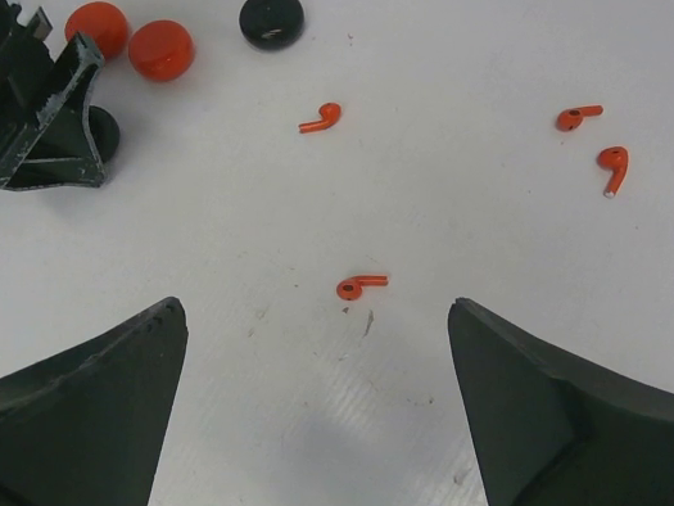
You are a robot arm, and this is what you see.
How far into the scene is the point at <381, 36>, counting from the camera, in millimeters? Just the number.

372

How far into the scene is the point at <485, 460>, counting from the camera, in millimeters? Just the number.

120

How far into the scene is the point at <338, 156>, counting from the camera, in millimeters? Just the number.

344

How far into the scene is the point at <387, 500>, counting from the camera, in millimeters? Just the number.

273

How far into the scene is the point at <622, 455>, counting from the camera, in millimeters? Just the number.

67

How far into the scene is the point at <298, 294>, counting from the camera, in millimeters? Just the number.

315

